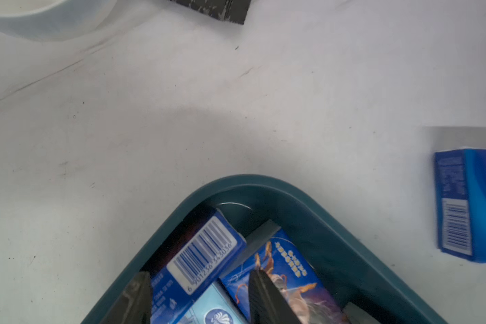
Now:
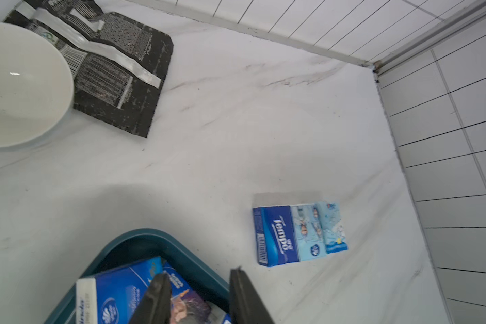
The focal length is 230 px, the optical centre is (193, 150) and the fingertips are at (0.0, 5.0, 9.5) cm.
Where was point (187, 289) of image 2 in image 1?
[313, 283]
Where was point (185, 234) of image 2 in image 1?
[303, 184]
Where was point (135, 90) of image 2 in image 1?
out of view
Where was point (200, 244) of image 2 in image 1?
[329, 203]
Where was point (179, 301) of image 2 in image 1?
[297, 298]
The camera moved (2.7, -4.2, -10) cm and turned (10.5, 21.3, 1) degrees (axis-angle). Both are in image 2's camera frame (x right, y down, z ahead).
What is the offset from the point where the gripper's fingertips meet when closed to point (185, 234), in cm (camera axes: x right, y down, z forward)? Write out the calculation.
Same point in image 1: (303, 184)
Lens distortion: small
Without the rotation = (303, 184) rotated by (-10.5, -21.3, -1) degrees = (213, 222)
Shift in x = 213 - 185 = 28 px
Pixels from centre = 213 - 193 = 20 px
Depth = (focal length * move right - pixels from centre * move ahead) / shift = (230 * 2.7 - 20 * (-10)) / 28 = (621 - (-200)) / 28 = 821 / 28 = 29.3 cm
Right of the camera ≈ -1.0 cm
Down from the camera ≈ 10.0 cm
From the fingertips = (right, down, depth) - fingertips = (-1.0, 10.0, 29.3) - (0.0, 5.0, 9.5) = (-1.0, 5.0, 19.8) cm
Is that point where the fingertips would close? no
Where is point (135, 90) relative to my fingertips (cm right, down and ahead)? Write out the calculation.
Same point in image 1: out of view, so can't triangulate
Depth by eye ≈ 30.7 cm
Right of the camera ≈ -7.8 cm
Down from the camera ≈ -7.5 cm
From the fingertips = (right, down, depth) - fingertips = (-7.8, -7.5, 30.7) - (0.0, 5.0, 9.5) = (-7.8, -12.5, 21.2) cm
Is that point where the fingertips would close? no
